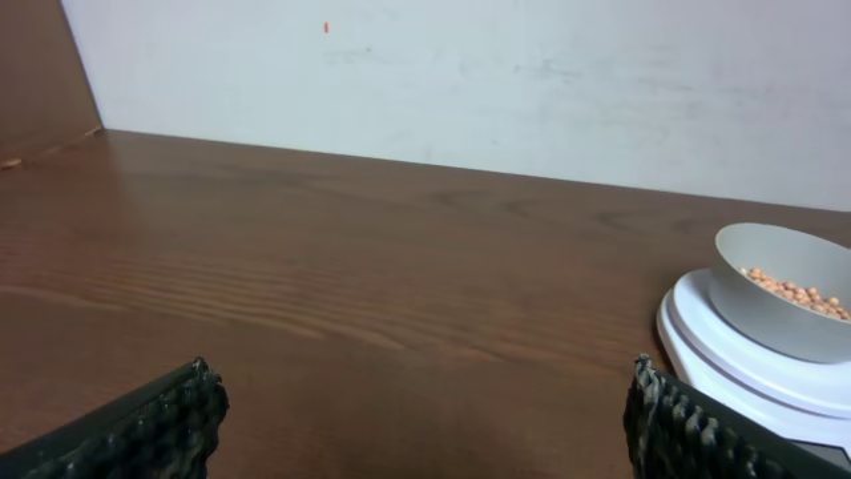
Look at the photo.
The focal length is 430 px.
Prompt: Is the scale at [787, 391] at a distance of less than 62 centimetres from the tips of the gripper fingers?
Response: yes

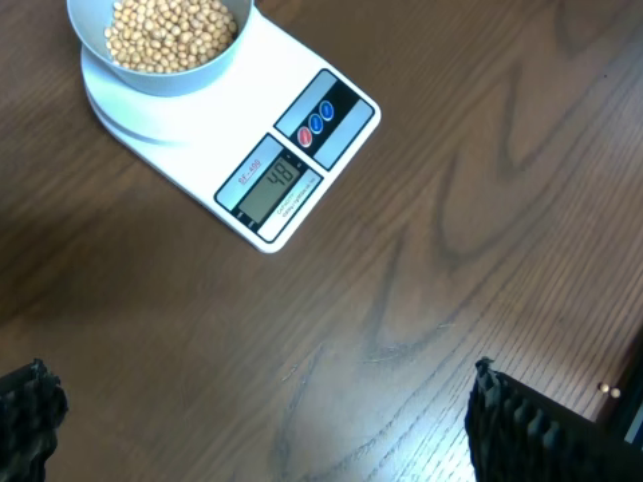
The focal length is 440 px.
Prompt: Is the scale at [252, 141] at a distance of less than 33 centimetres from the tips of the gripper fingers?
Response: yes

